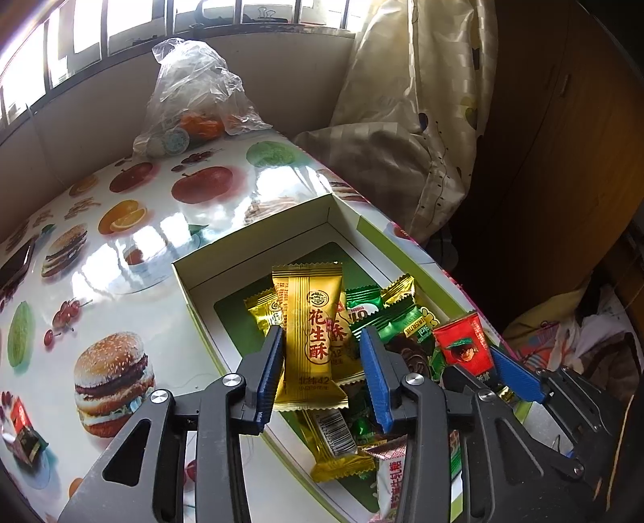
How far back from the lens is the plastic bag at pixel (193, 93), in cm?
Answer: ~25.9 cm
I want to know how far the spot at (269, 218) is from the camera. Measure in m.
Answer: ~0.188 m
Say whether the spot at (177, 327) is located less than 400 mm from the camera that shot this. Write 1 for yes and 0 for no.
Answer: 1
